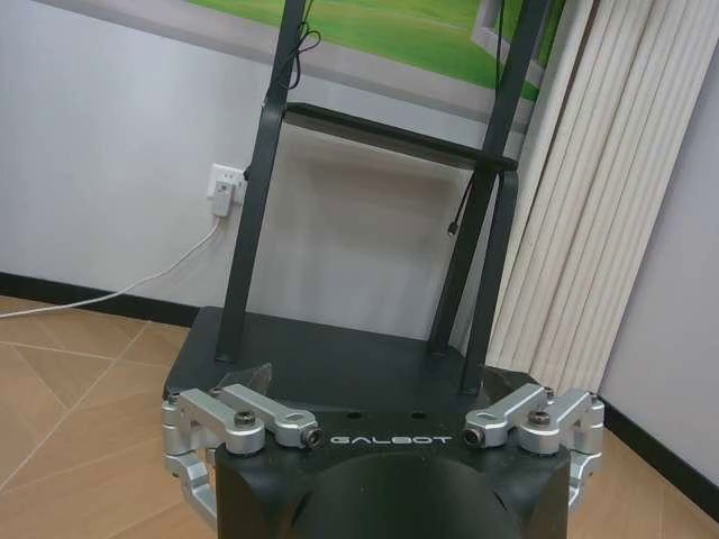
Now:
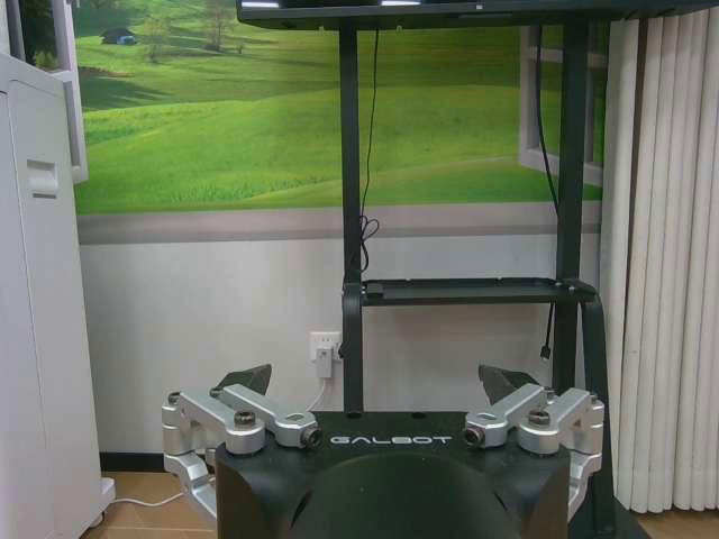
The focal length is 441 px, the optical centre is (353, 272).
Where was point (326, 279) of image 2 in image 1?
[244, 107]
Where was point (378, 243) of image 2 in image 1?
[307, 80]
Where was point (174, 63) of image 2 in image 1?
out of view
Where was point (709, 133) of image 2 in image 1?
[646, 48]
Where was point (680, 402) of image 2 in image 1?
[554, 300]
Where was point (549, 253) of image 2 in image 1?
[477, 140]
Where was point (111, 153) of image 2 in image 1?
out of view
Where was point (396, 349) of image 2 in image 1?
[303, 204]
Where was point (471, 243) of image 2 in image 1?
[405, 109]
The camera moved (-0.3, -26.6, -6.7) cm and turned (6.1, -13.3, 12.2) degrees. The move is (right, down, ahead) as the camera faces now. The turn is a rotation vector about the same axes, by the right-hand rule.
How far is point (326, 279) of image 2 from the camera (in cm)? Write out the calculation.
In image 1: (244, 107)
Lens distortion: small
Corrected for the turn = (244, 107) rotated by (-6.1, 13.3, -12.2) degrees = (324, 178)
Shift in y = 178 − 279 = -101 px
Pixels from centre = 178 − 272 = -94 px
Depth = (focal length × move down − pixels from centre × move ahead) ÷ shift = (441 × (-26.6) − (-94) × (-6.7)) ÷ (-101) = (-11730.6 − 629.8) ÷ (-101) = -12360.4 ÷ (-101) = 122.4 cm
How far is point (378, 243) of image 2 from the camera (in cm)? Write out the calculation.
In image 1: (307, 80)
Lens distortion: small
Corrected for the turn = (307, 80) rotated by (-6.1, 13.3, -12.2) degrees = (376, 137)
Shift in y = 137 − 243 = -106 px
Pixels from centre = 137 − 272 = -135 px
Depth = (focal length × move down − pixels from centre × move ahead) ÷ shift = (441 × (-26.6) − (-135) × (-6.7)) ÷ (-106) = (-11730.6 − 904.5) ÷ (-106) = -12635.1 ÷ (-106) = 119.2 cm
